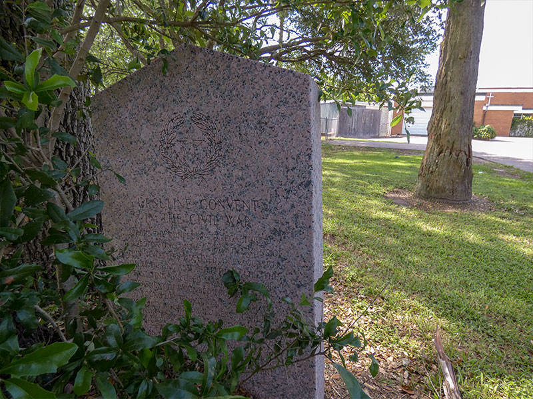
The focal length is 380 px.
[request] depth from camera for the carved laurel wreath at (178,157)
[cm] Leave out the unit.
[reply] 117.7
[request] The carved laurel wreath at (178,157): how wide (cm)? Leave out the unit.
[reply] 20.1
